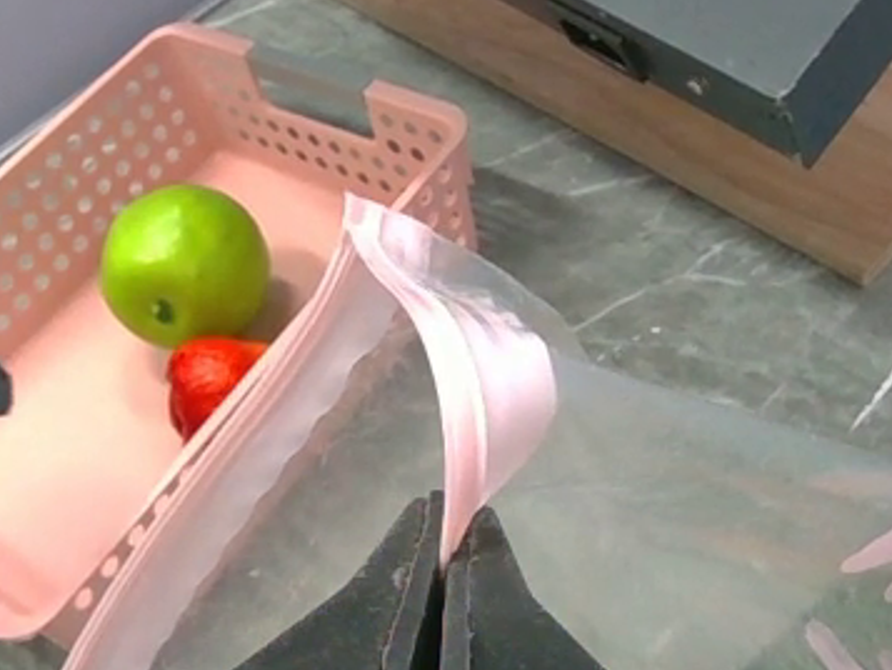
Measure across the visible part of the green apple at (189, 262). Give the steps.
Physical size ≈ 7.8 cm
Edges: (101, 283), (265, 246)
Size in the image = sqrt((265 - 101)^2 + (283 - 246)^2) = 168 px
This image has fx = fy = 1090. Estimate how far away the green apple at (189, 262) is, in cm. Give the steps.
Depth = focal length * physical size / size in the image = 1090 * 7.8 / 168 = 50.6 cm
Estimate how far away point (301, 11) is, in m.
0.71
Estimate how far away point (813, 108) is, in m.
0.28
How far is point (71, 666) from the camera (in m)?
0.41
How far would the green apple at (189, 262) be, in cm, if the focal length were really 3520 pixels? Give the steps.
Depth = focal length * physical size / size in the image = 3520 * 7.8 / 168 = 163.4 cm
